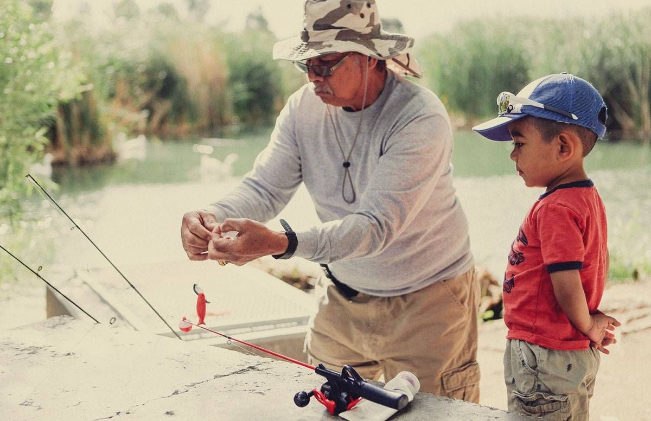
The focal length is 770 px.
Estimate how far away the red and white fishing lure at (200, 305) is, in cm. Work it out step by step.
Edges: (197, 285), (181, 331)
Physical span ≈ 13.6 cm
Span in the image = sqrt((197 - 181)^2 + (331 - 285)^2) = 49 px
Depth = focal length * physical span / span in the image = 770 * 13.6 / 49 = 213.7 cm
